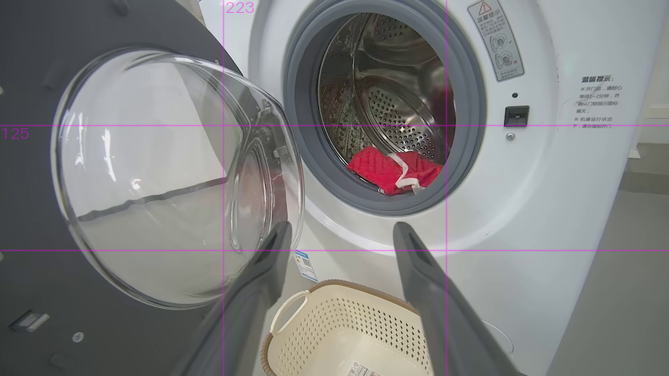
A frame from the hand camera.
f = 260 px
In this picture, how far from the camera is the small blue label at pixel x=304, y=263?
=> Around 65.7 cm
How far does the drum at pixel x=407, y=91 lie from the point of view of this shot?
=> Around 62.4 cm
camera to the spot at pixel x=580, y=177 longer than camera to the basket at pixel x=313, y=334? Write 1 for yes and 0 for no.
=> 0
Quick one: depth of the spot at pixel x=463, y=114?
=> Around 28.6 cm
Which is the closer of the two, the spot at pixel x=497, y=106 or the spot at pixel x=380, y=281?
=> The spot at pixel x=497, y=106
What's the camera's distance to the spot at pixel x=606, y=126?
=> Around 20.8 cm
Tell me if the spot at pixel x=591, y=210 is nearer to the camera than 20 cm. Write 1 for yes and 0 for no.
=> 0
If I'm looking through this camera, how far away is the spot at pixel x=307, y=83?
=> Around 43.4 cm
